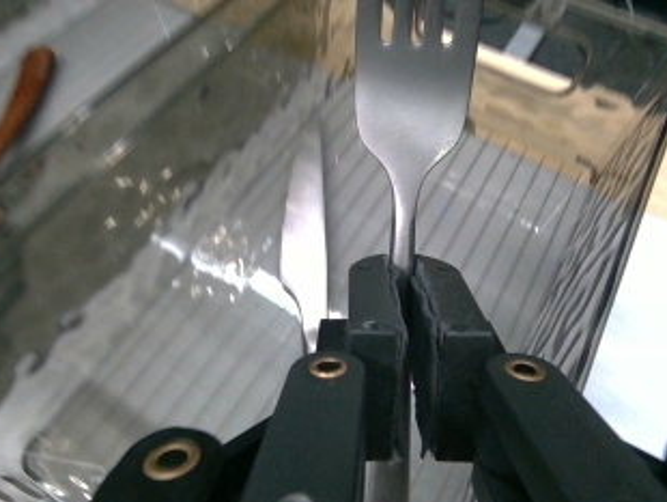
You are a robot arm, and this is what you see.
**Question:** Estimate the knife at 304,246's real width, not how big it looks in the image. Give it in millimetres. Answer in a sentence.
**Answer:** Edge to edge, the knife at 304,246 spans 19 millimetres.

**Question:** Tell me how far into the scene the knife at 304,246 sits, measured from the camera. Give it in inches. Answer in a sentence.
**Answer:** The knife at 304,246 has a depth from the camera of 8.5 inches.

